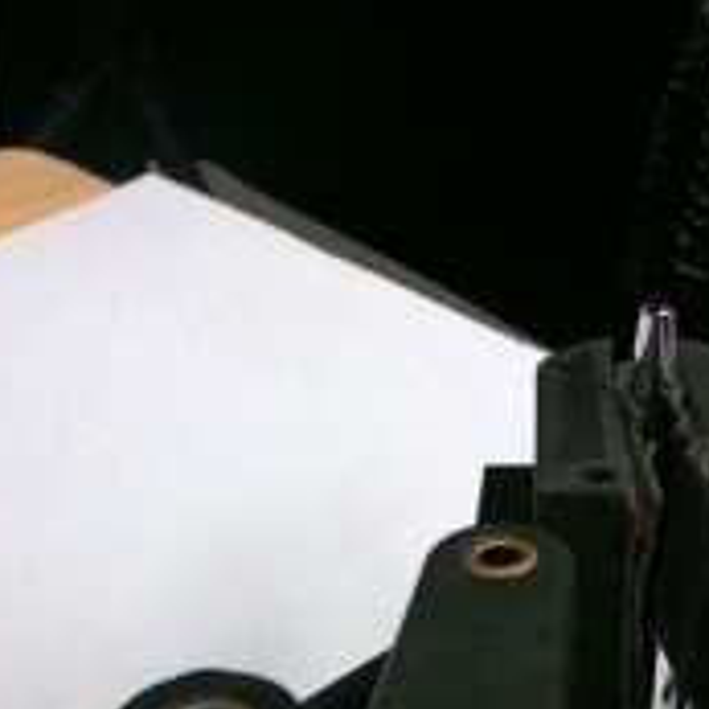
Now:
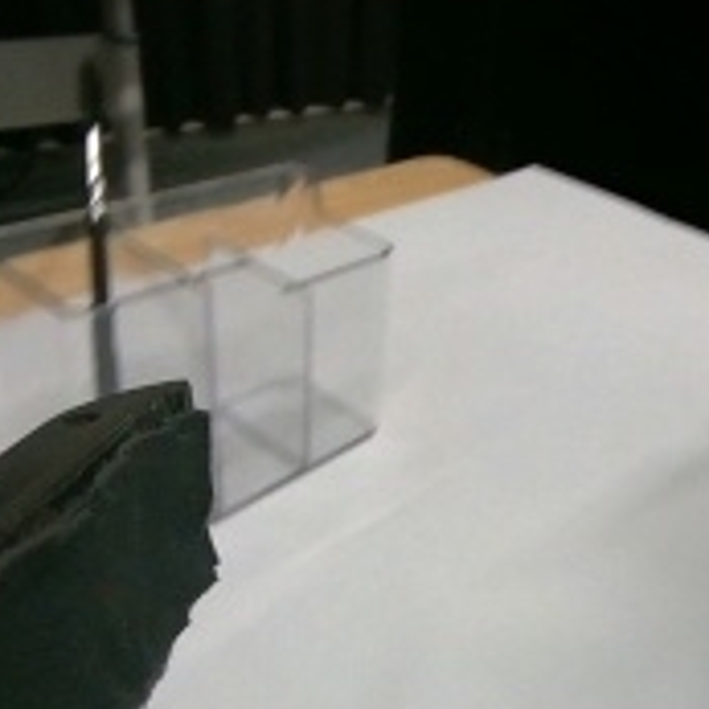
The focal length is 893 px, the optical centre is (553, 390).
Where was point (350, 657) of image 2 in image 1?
out of view
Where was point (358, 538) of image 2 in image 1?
out of view
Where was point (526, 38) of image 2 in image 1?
out of view
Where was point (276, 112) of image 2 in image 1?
out of view
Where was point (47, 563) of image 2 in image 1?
on the gripper
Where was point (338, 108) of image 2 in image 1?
out of view
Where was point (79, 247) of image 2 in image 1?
out of view
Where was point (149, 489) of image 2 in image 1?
on the gripper
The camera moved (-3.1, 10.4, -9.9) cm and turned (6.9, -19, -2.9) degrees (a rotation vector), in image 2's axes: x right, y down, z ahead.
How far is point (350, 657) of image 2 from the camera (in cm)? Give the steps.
In image 1: out of view, so can't triangulate
Depth by eye: about 28.5 cm
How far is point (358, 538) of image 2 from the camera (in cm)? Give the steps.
In image 1: out of view, so can't triangulate
Depth by eye: about 32.9 cm
